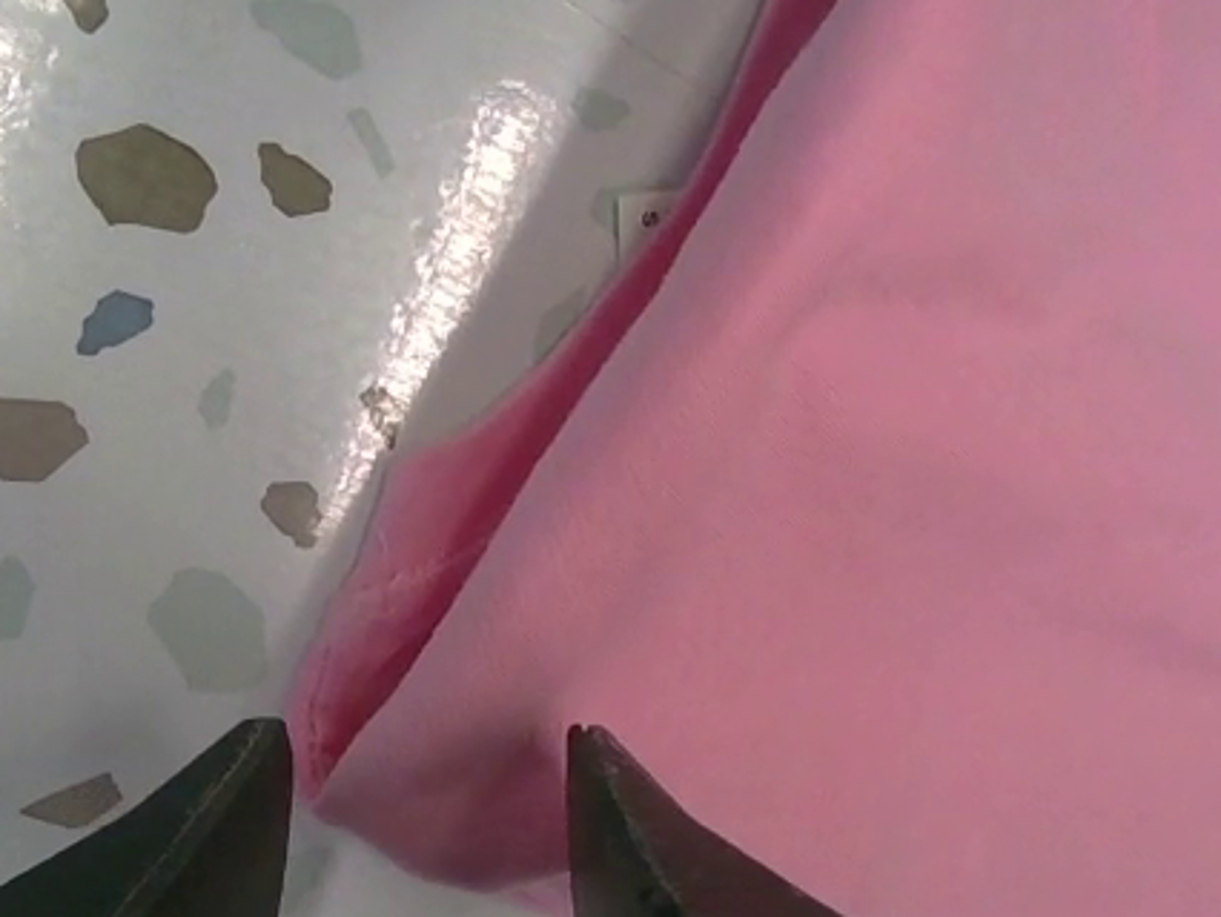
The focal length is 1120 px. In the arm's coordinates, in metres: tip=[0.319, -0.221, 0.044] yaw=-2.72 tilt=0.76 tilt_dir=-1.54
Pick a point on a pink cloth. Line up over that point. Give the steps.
Pink cloth: pixel (935, 508)
Where the gripper would land: (419, 739)
Gap right in the image ≈ 0.085 m
Gap up in the image ≈ 0.029 m
Image right, in the arm's axes = (cos(yaw), sin(yaw)) = (cos(-2.72), sin(-2.72)) = (-0.912, -0.409)
Image up, in the arm's axes = (-sin(yaw), cos(yaw)) = (0.409, -0.912)
Move = gap right · image right + gap up · image up = 0.085 · (-0.912, -0.409) + 0.029 · (0.409, -0.912) = (-0.066, -0.061) m
Target = tip + move = (0.319, -0.221) + (-0.066, -0.061) = (0.253, -0.282) m
Distance to move = √((-0.066)² + (-0.061)²) = 0.090 m
Already lined up (within 0.02 m)? 0.090 ≥ 0.02, so no
